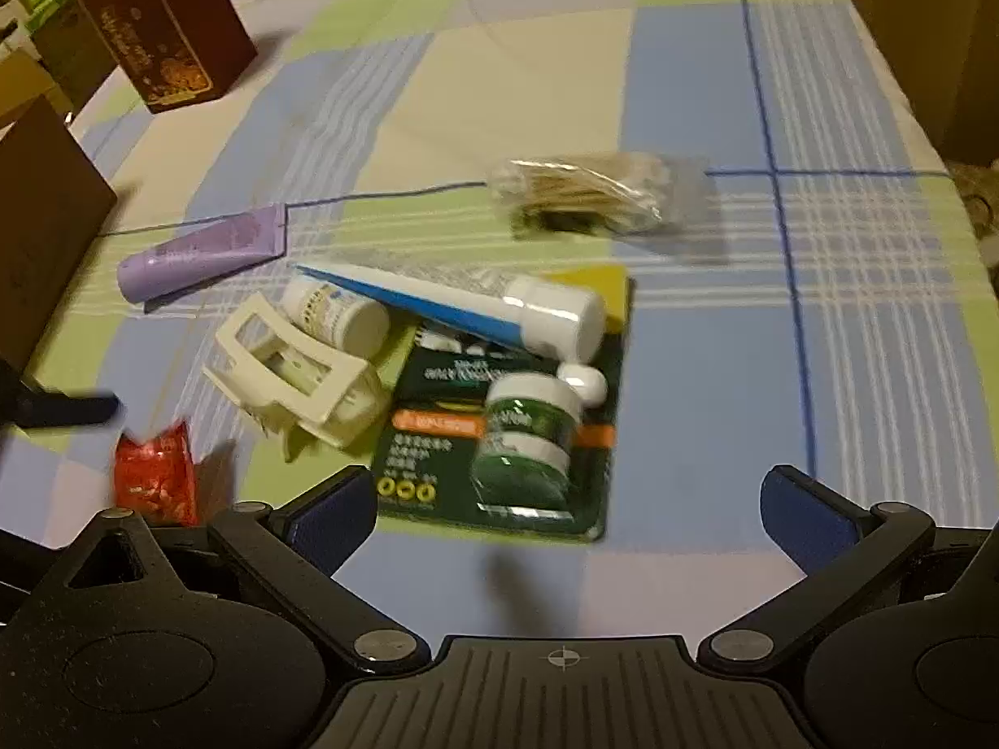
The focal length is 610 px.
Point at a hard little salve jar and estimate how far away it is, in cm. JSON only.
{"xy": [530, 413], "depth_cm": 19.6}
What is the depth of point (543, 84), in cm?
34.6
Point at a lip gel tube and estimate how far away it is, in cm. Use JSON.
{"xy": [557, 321], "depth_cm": 21.8}
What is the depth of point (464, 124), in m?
0.338
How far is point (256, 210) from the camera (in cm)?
32.9
